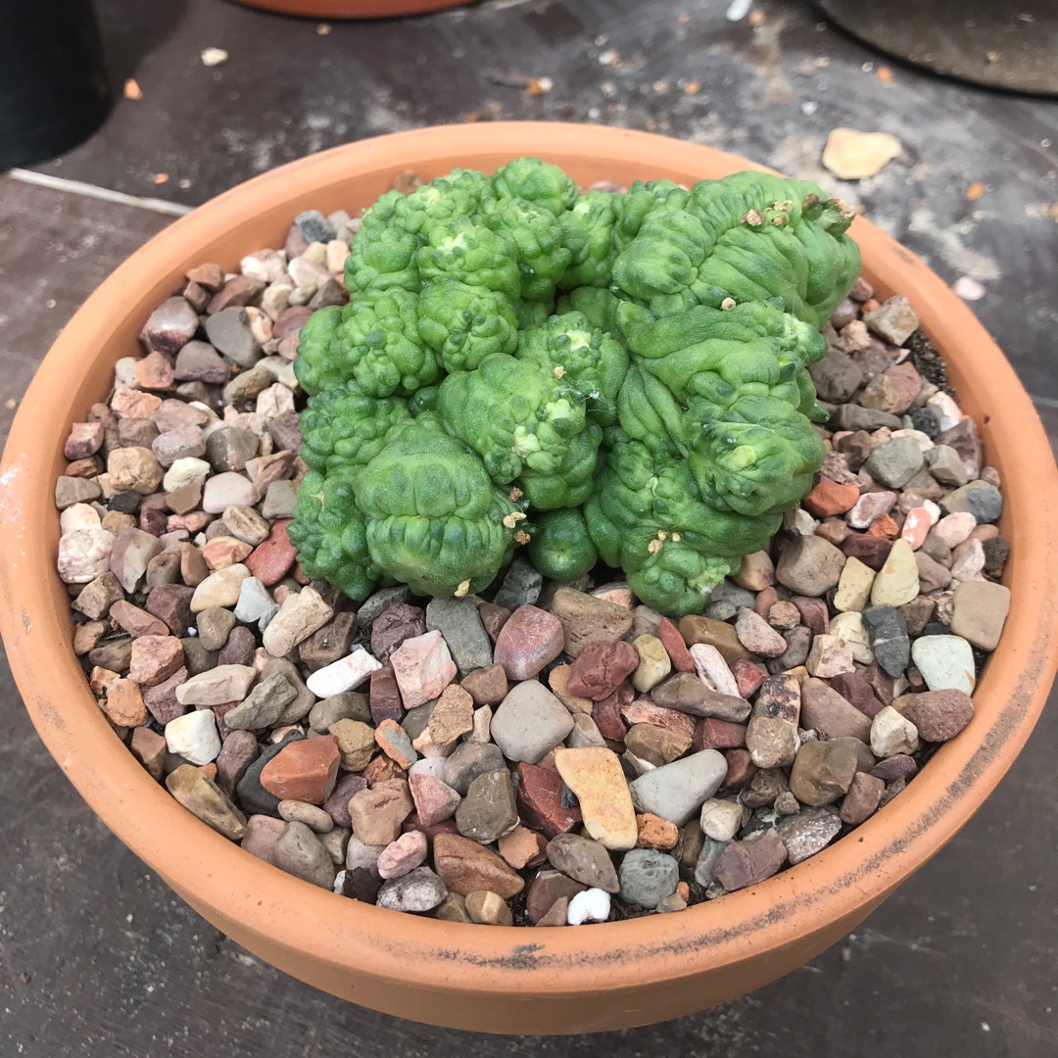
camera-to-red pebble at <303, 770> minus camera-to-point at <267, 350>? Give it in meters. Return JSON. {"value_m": -0.070}
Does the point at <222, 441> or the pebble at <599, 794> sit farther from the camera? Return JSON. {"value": "point at <222, 441>"}
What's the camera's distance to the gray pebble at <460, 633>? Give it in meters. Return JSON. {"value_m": 0.298}
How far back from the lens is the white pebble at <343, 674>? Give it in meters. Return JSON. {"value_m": 0.298}
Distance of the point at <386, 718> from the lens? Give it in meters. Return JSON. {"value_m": 0.294}
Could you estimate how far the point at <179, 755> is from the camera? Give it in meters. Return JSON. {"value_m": 0.291}
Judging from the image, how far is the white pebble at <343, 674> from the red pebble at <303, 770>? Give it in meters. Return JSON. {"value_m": 0.025}
